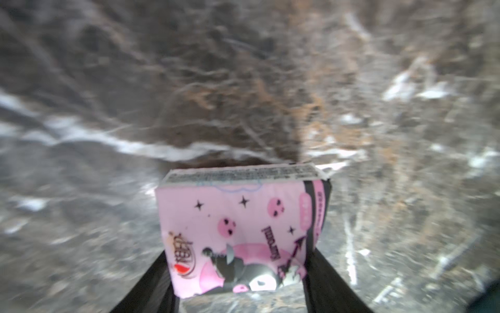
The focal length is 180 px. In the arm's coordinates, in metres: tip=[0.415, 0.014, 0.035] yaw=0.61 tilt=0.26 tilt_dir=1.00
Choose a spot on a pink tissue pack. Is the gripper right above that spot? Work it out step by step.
Pink tissue pack: at (242, 218)
Spot straight below the gripper: (245, 251)
Error right in the image: about -0.004 m
Error up in the image: about 0.032 m
Image right, in the arm's axes = (cos(yaw), sin(yaw)) = (cos(0.61), sin(0.61)) = (0.820, 0.573)
Image up, in the arm's axes = (-sin(yaw), cos(yaw)) = (-0.573, 0.820)
Move = error right * image right + error up * image up = -0.004 * (0.820, 0.573) + 0.032 * (-0.573, 0.820) = (-0.022, 0.024) m
New position = tip + move = (0.415, 0.014) + (-0.022, 0.024) = (0.393, 0.038) m
Distance to move = sqrt((-0.022)^2 + 0.024^2) = 0.033 m
Lined up (within 0.02 m)? 0.033 >= 0.02, so no
